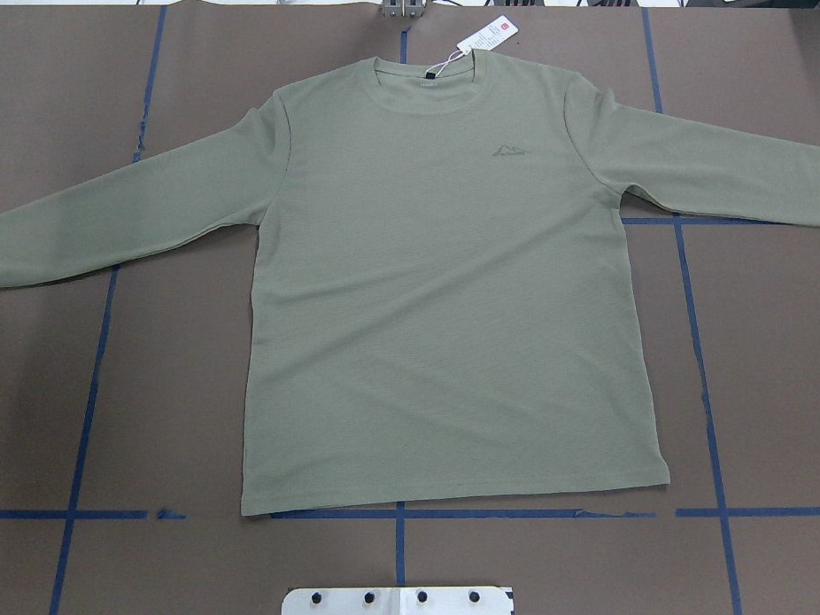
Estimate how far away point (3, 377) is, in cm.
81.4
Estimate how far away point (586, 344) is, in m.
0.834
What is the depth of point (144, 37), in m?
1.018
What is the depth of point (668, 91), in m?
0.982
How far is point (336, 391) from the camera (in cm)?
81.3
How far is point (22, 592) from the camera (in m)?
0.720
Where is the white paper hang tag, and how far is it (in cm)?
(498, 32), 102.4 cm
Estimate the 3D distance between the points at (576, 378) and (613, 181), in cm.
30.4
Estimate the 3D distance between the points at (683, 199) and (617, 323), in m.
0.225
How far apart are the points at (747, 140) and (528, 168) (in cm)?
34.4
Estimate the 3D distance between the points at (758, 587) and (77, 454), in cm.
84.8
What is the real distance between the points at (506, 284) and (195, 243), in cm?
44.6
